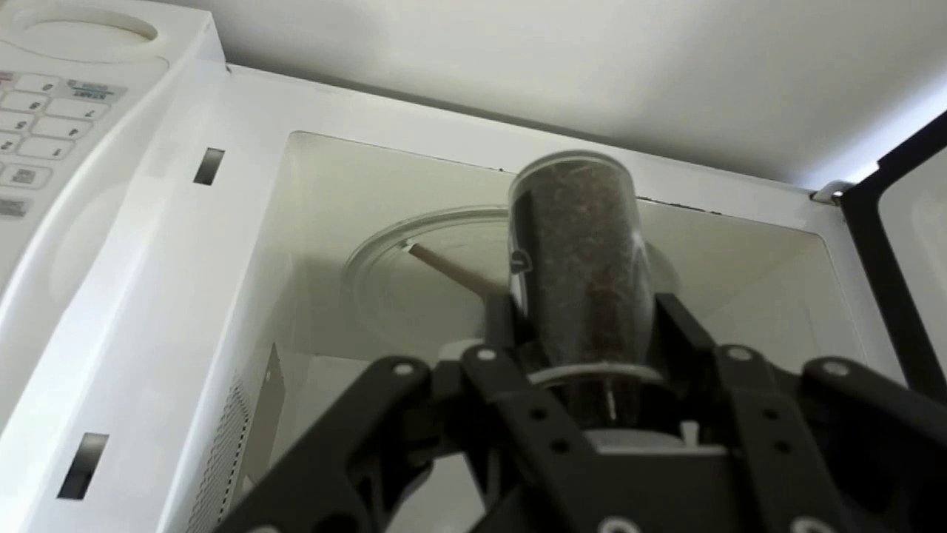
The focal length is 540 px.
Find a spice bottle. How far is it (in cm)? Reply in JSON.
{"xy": [581, 245], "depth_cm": 15.6}
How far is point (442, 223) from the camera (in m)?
0.38
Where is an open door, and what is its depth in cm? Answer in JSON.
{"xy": [917, 245], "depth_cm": 32.0}
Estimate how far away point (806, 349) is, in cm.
37.1
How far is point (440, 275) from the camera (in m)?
0.44
